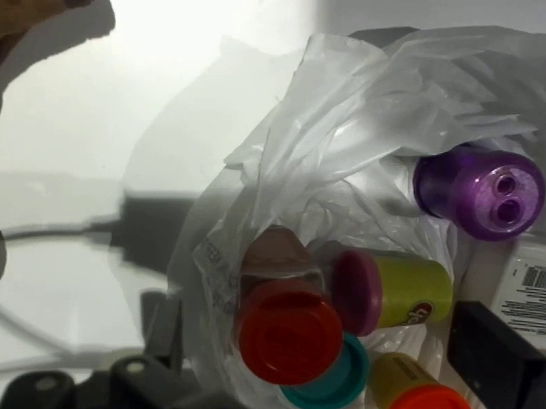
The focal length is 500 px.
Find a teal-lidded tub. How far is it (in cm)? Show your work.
Location: (330, 383)
Endpoints: (299, 408), (366, 353)
Size in pixels = √((366 - 299)² + (408 - 353)²) = 87 px
Actual size ≈ 4.8 cm
Distance = focal length · actual size / size in pixels = 500 · 4.8 / 87 = 27.6 cm
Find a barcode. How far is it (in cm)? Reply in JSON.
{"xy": [545, 278], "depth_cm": 28.6}
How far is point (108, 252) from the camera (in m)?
0.302
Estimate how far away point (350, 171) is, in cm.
26.3
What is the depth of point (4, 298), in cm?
30.6
